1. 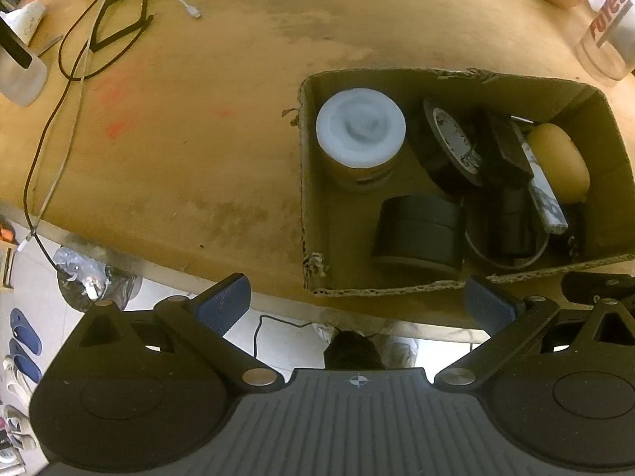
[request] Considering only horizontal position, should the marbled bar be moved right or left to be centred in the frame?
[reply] left
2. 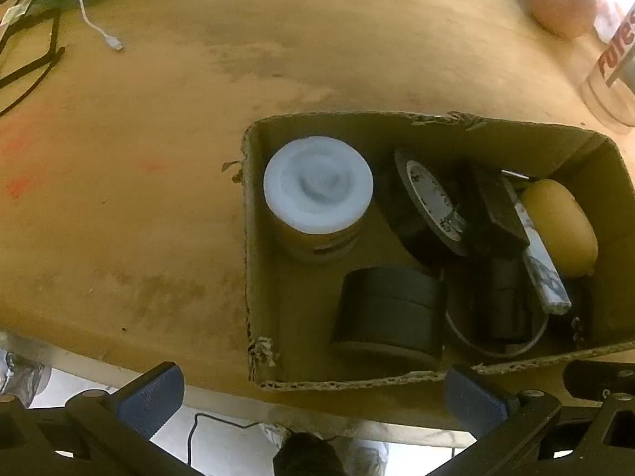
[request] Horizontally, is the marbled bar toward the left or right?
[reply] right
